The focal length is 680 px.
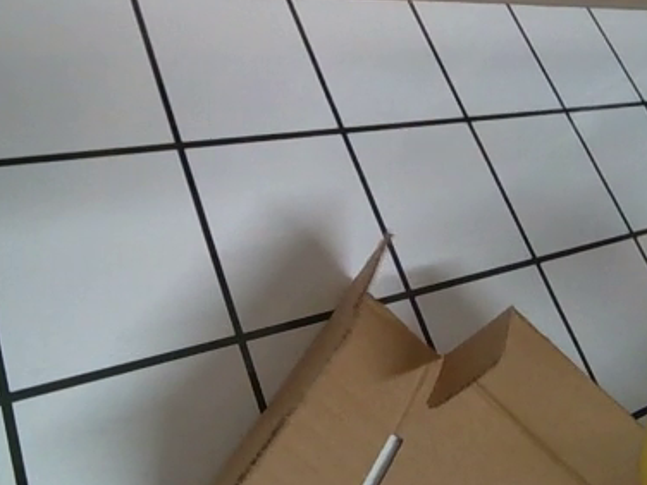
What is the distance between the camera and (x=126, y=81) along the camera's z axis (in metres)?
0.334

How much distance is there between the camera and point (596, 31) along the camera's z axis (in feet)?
1.852

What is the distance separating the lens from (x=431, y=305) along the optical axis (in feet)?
1.200

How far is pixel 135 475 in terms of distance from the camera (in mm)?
265

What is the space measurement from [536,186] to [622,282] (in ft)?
0.267

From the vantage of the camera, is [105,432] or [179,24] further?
[179,24]

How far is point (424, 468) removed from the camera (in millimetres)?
325

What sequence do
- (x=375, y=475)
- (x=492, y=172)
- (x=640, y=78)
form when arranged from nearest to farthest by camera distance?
(x=375, y=475) < (x=492, y=172) < (x=640, y=78)

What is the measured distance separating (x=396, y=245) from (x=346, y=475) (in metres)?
0.124

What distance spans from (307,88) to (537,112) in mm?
184

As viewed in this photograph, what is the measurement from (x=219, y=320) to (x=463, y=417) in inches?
5.21

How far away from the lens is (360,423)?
1.044 feet

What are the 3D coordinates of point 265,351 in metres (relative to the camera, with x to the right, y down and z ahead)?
(-0.026, 0.049, 0.311)

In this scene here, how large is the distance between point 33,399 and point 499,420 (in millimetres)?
222

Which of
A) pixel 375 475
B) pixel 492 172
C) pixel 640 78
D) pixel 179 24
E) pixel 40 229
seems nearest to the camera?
pixel 40 229

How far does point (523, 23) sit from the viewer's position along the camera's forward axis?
0.520 m

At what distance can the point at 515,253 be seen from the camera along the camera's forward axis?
0.410 meters

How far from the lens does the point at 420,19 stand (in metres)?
0.462

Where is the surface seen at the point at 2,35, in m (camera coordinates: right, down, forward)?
(-0.154, -0.099, 0.312)

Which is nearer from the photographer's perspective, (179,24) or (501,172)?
(179,24)

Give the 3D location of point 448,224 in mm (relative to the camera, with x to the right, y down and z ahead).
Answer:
(71, -11, 396)

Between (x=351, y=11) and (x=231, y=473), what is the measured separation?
29.4 centimetres

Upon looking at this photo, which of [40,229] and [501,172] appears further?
[501,172]
